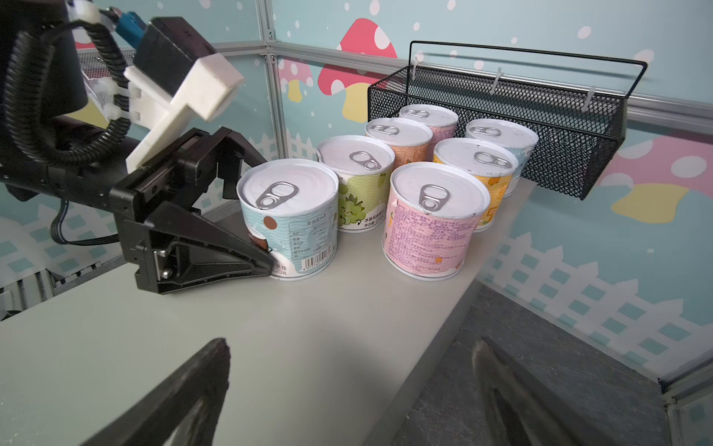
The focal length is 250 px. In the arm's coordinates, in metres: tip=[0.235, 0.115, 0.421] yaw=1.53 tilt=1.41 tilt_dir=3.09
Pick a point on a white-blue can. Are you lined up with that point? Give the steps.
White-blue can: at (286, 189)
Going straight down, the gripper lands at: (340, 420)
Offset right in the picture ≈ -0.046 m
Offset up in the picture ≈ 0.113 m
Picture right, in the arm's axes = (cos(yaw), sin(yaw)) = (cos(1.53), sin(1.53)) = (0.041, 0.999)
Picture up, in the arm's axes = (-sin(yaw), cos(yaw)) = (-0.999, 0.041)
Move = offset right × picture right + offset up × picture up = -0.046 × (0.041, 0.999) + 0.113 × (-0.999, 0.041) = (-0.115, -0.041) m
Target = tip + move = (0.235, 0.115) + (-0.115, -0.041) = (0.120, 0.074) m
Length of the move = √((-0.115)² + (-0.041)²) = 0.122 m
Lined up (within 0.02 m)? 0.122 ≥ 0.02, so no
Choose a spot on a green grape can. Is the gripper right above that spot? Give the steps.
Green grape can: at (357, 157)
Going straight down, the gripper lands at: (340, 420)
Offset right in the picture ≈ 0.009 m
Offset up in the picture ≈ 0.169 m
Picture right, in the arm's axes = (cos(yaw), sin(yaw)) = (cos(1.53), sin(1.53)) = (0.041, 0.999)
Picture up, in the arm's axes = (-sin(yaw), cos(yaw)) = (-0.999, 0.041)
Move = offset right × picture right + offset up × picture up = 0.009 × (0.041, 0.999) + 0.169 × (-0.999, 0.041) = (-0.168, 0.016) m
Target = tip + move = (0.235, 0.115) + (-0.168, 0.016) = (0.067, 0.131) m
Length of the move = √((-0.168)² + 0.016²) = 0.169 m
Lined up (within 0.02 m)? 0.169 ≥ 0.02, so no
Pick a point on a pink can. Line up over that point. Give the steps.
Pink can: at (439, 199)
Going straight down, the gripper lands at: (340, 420)
Offset right in the picture ≈ 0.067 m
Offset up in the picture ≈ 0.107 m
Picture right, in the arm's axes = (cos(yaw), sin(yaw)) = (cos(1.53), sin(1.53)) = (0.041, 0.999)
Picture up, in the arm's axes = (-sin(yaw), cos(yaw)) = (-0.999, 0.041)
Move = offset right × picture right + offset up × picture up = 0.067 × (0.041, 0.999) + 0.107 × (-0.999, 0.041) = (-0.104, 0.071) m
Target = tip + move = (0.235, 0.115) + (-0.104, 0.071) = (0.131, 0.186) m
Length of the move = √((-0.104)² + 0.071²) = 0.126 m
Already lined up (within 0.02 m)? 0.126 ≥ 0.02, so no
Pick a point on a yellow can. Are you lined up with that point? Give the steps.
Yellow can: at (479, 157)
Going straight down, the gripper lands at: (340, 420)
Offset right in the picture ≈ 0.126 m
Offset up in the picture ≈ 0.176 m
Picture right, in the arm's axes = (cos(yaw), sin(yaw)) = (cos(1.53), sin(1.53)) = (0.041, 0.999)
Picture up, in the arm's axes = (-sin(yaw), cos(yaw)) = (-0.999, 0.041)
Move = offset right × picture right + offset up × picture up = 0.126 × (0.041, 0.999) + 0.176 × (-0.999, 0.041) = (-0.171, 0.133) m
Target = tip + move = (0.235, 0.115) + (-0.171, 0.133) = (0.064, 0.248) m
Length of the move = √((-0.171)² + 0.133²) = 0.217 m
Lined up (within 0.02 m)? 0.217 ≥ 0.02, so no
